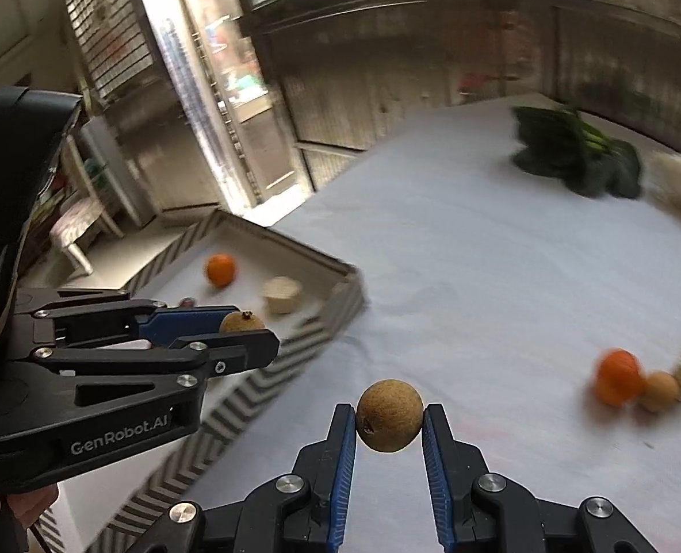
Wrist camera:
the surface at (x=273, y=217) z-depth = 78.3 inches
the surface at (x=337, y=537) distance from the surface at (x=127, y=445) = 2.5 inches
the surface at (x=127, y=445) depth estimate = 3.1 inches
the surface at (x=528, y=318) depth (from camera) = 8.7 inches
